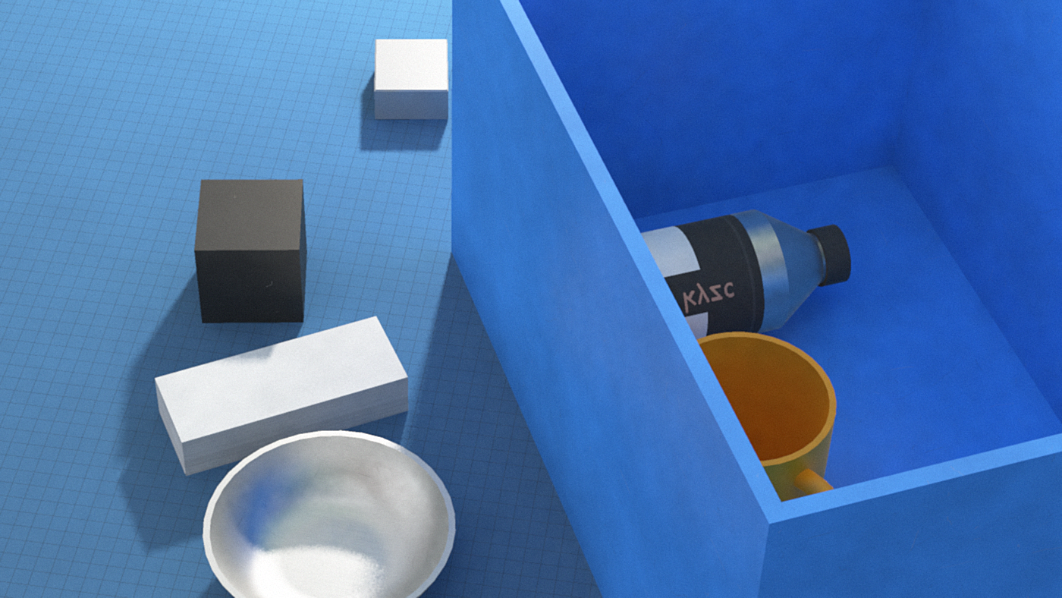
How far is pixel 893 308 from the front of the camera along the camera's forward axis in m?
1.18

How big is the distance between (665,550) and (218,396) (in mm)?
269

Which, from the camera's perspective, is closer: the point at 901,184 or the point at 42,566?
the point at 42,566

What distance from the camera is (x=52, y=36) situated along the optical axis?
1.32m

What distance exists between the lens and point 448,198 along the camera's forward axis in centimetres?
123.5

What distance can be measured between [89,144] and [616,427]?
428 mm

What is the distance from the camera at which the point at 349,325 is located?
1132 mm

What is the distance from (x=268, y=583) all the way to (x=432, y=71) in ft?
1.16

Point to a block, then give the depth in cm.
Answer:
[281,394], 109.9 cm

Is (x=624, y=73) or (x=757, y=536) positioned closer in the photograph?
(x=757, y=536)

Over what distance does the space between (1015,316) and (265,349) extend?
1.237 feet

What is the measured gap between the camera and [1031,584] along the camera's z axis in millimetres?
885

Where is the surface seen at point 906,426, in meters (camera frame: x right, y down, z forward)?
(0.185, 0.063, 1.124)

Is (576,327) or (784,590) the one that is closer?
(784,590)

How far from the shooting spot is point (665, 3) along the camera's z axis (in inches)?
44.21

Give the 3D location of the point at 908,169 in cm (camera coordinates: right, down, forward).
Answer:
(20.5, -7.0, 124.1)

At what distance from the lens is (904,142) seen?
1.24 metres

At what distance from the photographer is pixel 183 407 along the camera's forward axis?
1.09 meters
